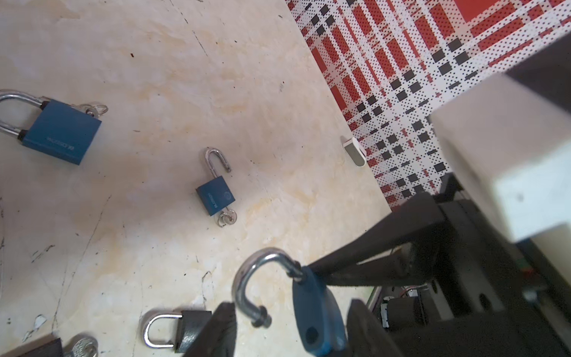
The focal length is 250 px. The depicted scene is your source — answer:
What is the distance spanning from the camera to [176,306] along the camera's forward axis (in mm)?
249

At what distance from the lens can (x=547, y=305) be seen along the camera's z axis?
0.093m

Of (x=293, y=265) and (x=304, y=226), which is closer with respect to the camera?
(x=293, y=265)

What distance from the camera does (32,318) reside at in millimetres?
187

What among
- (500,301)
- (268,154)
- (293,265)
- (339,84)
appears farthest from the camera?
(339,84)

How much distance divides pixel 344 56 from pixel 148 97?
0.530m

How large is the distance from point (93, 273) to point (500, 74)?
0.922ft

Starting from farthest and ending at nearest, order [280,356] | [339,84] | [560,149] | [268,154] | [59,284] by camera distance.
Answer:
[339,84]
[268,154]
[280,356]
[59,284]
[560,149]

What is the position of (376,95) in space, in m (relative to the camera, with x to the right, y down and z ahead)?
(0.236, -0.201, 0.652)

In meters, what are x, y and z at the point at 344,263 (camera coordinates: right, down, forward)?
(0.032, 0.042, 0.138)

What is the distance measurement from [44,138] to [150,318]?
0.541 feet

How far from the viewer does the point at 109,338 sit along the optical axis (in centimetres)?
21.0

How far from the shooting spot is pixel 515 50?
481 mm

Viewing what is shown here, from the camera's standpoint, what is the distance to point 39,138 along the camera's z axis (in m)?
0.210

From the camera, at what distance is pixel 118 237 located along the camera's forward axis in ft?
0.776

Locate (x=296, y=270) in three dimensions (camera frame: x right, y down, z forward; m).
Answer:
(0.005, 0.043, 0.128)

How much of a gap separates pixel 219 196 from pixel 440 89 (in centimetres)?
54.7

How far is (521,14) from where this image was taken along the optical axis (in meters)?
0.461

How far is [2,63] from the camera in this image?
222 millimetres

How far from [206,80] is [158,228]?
0.211 meters

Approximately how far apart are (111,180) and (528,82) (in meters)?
0.293

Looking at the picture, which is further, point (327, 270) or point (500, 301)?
point (327, 270)

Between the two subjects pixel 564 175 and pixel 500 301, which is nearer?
pixel 564 175
